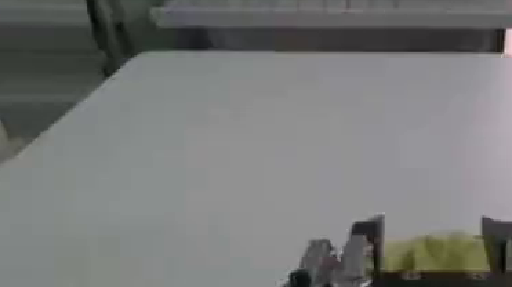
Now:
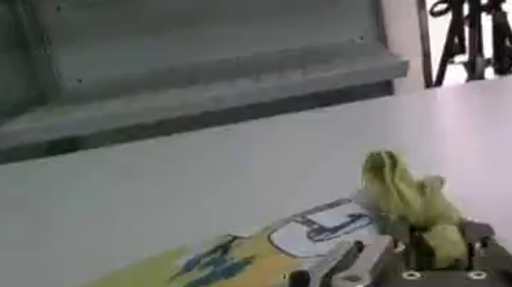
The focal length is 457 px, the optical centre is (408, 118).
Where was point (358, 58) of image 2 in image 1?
[493, 1]
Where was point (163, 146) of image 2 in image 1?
[407, 64]
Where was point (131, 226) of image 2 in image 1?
[461, 141]
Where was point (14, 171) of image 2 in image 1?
[277, 62]
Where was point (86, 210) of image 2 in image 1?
[397, 116]
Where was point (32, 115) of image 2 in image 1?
out of view
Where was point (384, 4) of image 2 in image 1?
out of view
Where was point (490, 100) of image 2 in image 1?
out of view
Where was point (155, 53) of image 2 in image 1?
out of view
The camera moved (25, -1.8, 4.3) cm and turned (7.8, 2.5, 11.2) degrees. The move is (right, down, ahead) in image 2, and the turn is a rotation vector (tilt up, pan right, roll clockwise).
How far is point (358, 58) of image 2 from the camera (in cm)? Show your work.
Same point in image 1: (493, 1)
Lens distortion: small
With the camera's turn undone = (493, 1) rotated by (-7.8, -2.5, -11.2) degrees = (453, 54)
Disparity in x = 453 - 358 = 95 px
Pixels from centre = 453 - 408 = 45 px
Depth = (focal length × move right - pixels from centre × move ahead) / disparity = (457 × 25 - 45 × 4.3) / 95 = (11425 - 193.5) / 95 = 11231.5 / 95 = 118.2 cm
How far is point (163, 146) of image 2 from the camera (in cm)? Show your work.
Same point in image 1: (407, 64)
Lens distortion: small
With the camera's turn undone = (407, 64) rotated by (-7.8, -2.5, -11.2) degrees = (383, 129)
Disparity in x = 383 - 163 = 220 px
Pixels from centre = 383 - 408 = -25 px
Depth = (focal length × move right - pixels from centre × move ahead) / disparity = (457 × 25 - (-25) × 4.3) / 220 = (11425 - (-107.5)) / 220 = 11532.5 / 220 = 52.4 cm
